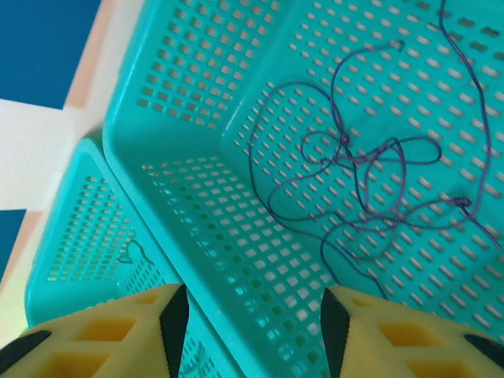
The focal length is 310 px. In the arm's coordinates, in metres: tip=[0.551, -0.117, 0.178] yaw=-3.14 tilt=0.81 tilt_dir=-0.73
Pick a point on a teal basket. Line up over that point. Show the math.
Teal basket: at (182, 198)
Spot straight below the gripper: (390, 244)
Offset right in the image ≈ -0.130 m
Offset up in the image ≈ 0.031 m
Image right, in the arm's axes = (cos(yaw), sin(yaw)) = (cos(-3.14), sin(-3.14)) = (-1.000, -0.002)
Image up, in the arm's axes = (-sin(yaw), cos(yaw)) = (0.002, -1.000)
Move = offset right · image right + offset up · image up = -0.130 · (-1.000, -0.002) + 0.031 · (0.002, -1.000) = (0.130, -0.031) m
Target = tip + move = (0.551, -0.117) + (0.130, -0.031) = (0.681, -0.148) m
Length of the move = √(0.130² + (-0.031)²) = 0.134 m
Lined up already (within 0.02 m)? 0.134 ≥ 0.02, so no
